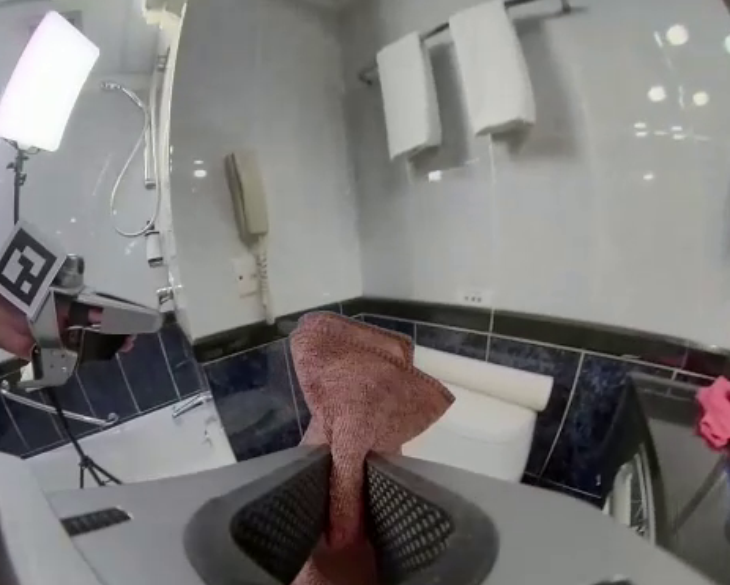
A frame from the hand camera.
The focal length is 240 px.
Measure the straight-line distance from the cloth at column 352, row 437 to pixel column 558, row 426. Answer in cm. Round it.
Somewhere around 68 centimeters.
Using depth, how far is pixel column 500, row 249 from pixel column 506, row 437 (cm)? Round it.
About 42 centimeters, straight-line.
how far is pixel column 565, row 380 from pixel column 487, row 126 in real life
Answer in cm. Round it.
I get 58 centimeters.
Tell me if pixel column 500, row 249 is beyond 40 centimeters from the camera. Reply YES or NO.
YES
What's the as-the-crow-flies distance from pixel column 298, row 306 to pixel column 336, row 371 (cm)? Round it.
approx 60 centimeters
How far is pixel column 506, row 437 from where the picture was taken (cm)? Round it.
Pixel column 506, row 437 sits about 41 centimeters away.
What's the camera's distance to the cloth at column 352, row 437 (cm)? Round it.
It's 9 centimeters away.
Pixel column 565, row 380 is how far from the camera (cm)? Round it.
45 centimeters, roughly.
